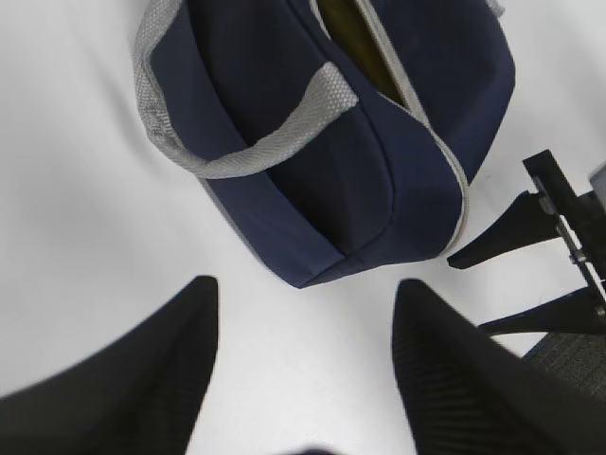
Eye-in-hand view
Nearer to camera: the surface at (x=75, y=358), or the surface at (x=138, y=387)? surface at (x=138, y=387)
Give me the depth of the surface at (x=43, y=312). (in inches) Number only. 10.2
Give me the direct distance from the surface at (x=75, y=358) to the surface at (x=55, y=274). (in inches) Number only. 1.9
Which of the two, the surface at (x=513, y=293) or the surface at (x=44, y=307), is further from the camera? surface at (x=513, y=293)
I want to know how far the surface at (x=465, y=320) is from the camera. (in inches) Number only. 3.8
Depth reading at the surface at (x=55, y=274)? (in inches) Number only. 10.4
Distance of the surface at (x=465, y=320) relative to the surface at (x=513, y=293)? (in inches) Number only. 11.0
